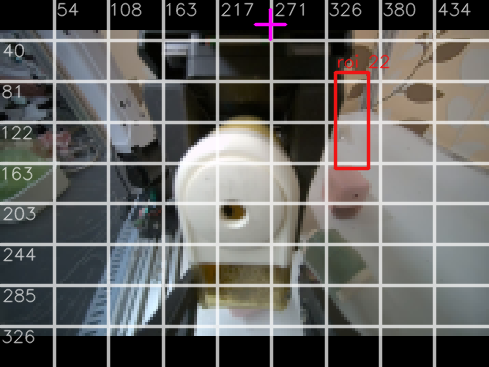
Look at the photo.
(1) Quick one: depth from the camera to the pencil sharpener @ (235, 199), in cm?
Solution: Roughly 5.5 centimeters.
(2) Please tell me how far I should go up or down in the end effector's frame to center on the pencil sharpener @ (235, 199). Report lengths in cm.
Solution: 5.8 centimeters up.
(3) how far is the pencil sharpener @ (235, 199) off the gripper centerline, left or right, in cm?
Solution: 0.5 centimeters to the left.
